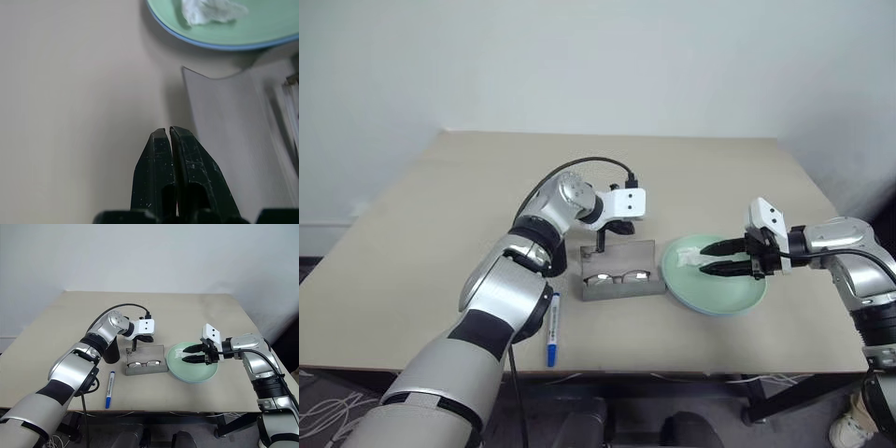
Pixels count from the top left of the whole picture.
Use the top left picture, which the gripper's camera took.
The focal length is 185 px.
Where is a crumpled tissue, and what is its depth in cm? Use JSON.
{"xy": [213, 10], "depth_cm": 16.2}
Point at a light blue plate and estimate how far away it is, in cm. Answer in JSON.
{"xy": [219, 46], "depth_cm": 13.9}
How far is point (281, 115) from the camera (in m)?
0.136
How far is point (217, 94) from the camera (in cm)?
15.0
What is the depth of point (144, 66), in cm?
18.5
